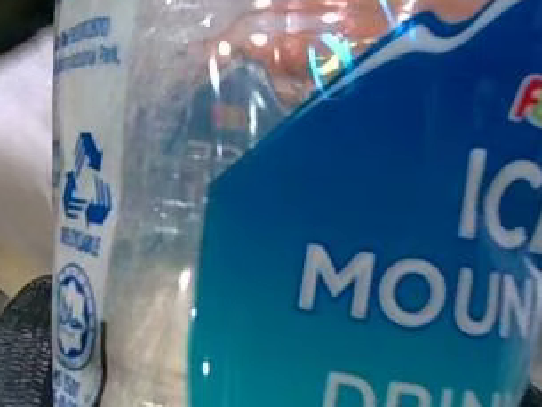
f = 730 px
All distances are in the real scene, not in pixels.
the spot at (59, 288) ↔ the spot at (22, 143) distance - 911 millimetres
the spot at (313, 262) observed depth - 59 millimetres
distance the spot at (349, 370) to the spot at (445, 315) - 9 millimetres
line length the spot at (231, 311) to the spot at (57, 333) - 18 millimetres
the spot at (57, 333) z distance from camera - 65 millimetres
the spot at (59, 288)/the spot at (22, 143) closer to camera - the spot at (59, 288)
